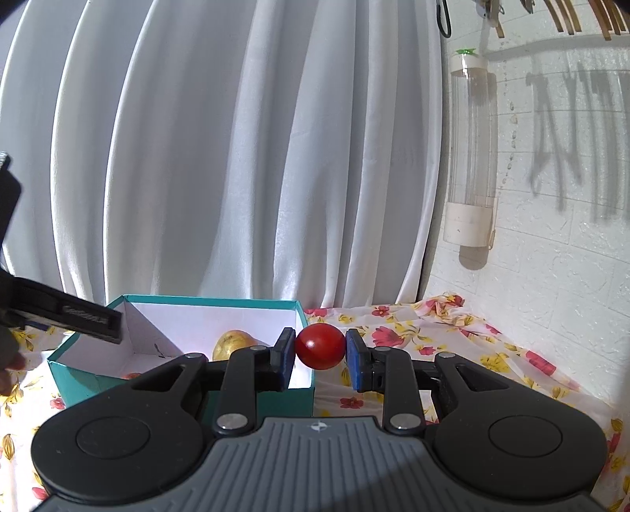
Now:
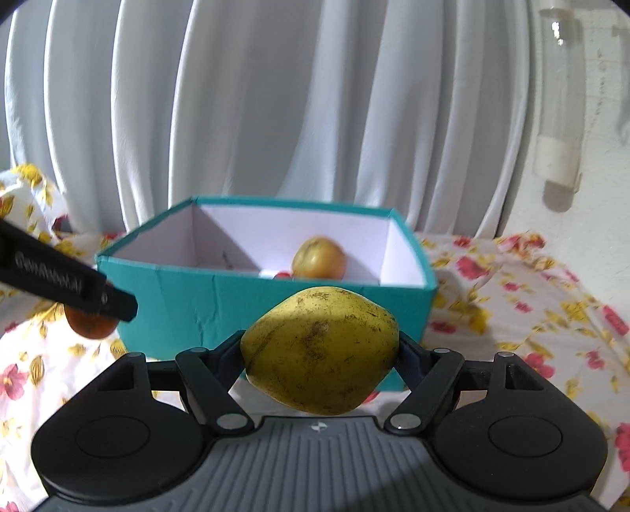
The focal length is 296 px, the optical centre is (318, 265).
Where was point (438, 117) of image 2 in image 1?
[347, 197]
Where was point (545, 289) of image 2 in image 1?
[464, 346]
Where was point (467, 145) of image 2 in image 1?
[379, 220]
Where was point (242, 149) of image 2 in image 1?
[167, 243]
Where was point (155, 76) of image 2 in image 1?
[88, 170]
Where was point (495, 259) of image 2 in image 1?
[412, 324]
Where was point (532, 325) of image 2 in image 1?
hidden
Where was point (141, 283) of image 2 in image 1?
[83, 383]
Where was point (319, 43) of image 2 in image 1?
[234, 135]
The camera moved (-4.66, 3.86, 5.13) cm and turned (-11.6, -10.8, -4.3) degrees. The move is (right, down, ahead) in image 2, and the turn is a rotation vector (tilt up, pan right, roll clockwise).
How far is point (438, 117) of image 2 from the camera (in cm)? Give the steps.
In image 1: (347, 197)
Lens distortion: too large to triangulate
Depth ≈ 47.5 cm
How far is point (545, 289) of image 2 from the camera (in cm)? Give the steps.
In image 1: (464, 346)
Lens distortion: too large to triangulate
Depth ≈ 41.8 cm
